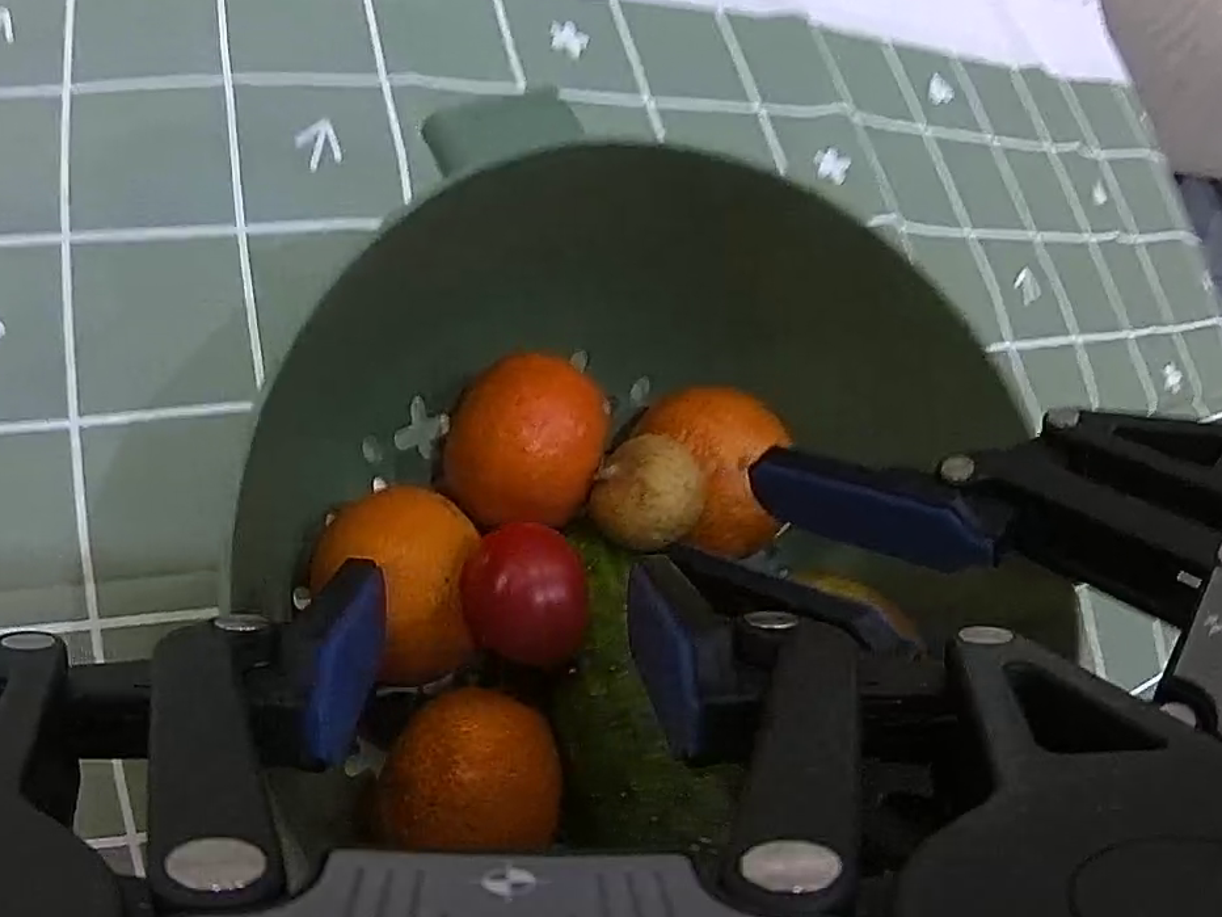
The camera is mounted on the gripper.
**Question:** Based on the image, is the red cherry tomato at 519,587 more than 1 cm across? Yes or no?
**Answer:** Yes.

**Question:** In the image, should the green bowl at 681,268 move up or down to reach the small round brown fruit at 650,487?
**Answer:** Down.

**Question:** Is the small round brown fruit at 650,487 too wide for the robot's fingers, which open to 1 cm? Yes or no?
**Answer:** Yes.

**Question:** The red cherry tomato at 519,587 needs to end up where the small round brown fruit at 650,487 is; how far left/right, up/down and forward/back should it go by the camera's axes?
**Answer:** Right by 2.9 cm; up by 1.7 cm; forward by 2.2 cm.

